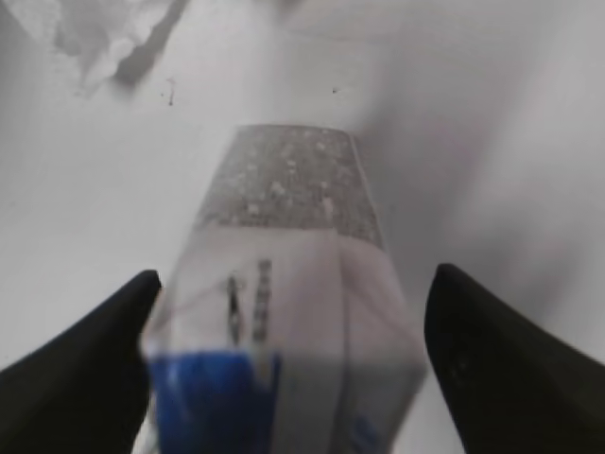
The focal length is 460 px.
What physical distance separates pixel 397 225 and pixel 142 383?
80 mm

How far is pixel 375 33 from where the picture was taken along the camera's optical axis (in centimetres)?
11.8

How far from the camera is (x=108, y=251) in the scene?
5.63 inches

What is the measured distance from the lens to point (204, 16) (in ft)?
0.380

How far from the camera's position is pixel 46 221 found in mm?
139

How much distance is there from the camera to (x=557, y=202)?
13.6cm

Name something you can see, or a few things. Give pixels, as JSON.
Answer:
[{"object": "carton", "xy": [284, 359]}]

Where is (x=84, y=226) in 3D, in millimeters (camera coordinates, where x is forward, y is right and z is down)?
(140, -66, 5)

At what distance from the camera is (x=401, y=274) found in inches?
5.75

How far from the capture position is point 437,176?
133mm

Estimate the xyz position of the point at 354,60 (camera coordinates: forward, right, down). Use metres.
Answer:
(0.120, 0.013, -0.039)

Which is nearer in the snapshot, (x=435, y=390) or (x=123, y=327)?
(x=123, y=327)

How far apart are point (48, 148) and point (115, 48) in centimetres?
3.6

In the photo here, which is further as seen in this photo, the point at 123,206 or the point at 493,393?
the point at 123,206

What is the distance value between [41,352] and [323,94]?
8.6 cm

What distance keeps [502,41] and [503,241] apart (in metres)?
0.058

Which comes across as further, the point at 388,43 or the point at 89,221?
the point at 89,221

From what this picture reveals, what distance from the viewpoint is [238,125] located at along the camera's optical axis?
12.7 cm
